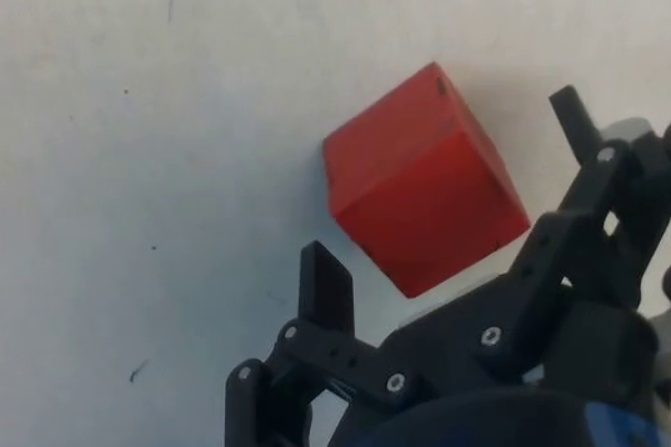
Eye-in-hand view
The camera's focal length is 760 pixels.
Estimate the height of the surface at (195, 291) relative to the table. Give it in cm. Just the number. 0.0
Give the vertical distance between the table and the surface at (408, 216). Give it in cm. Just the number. 5.2
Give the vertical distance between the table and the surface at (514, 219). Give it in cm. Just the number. 5.2
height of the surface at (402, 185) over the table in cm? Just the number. 5.1
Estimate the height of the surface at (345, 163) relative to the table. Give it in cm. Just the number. 2.8
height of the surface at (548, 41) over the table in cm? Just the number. 0.0
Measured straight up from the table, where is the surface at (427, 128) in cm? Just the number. 4.0
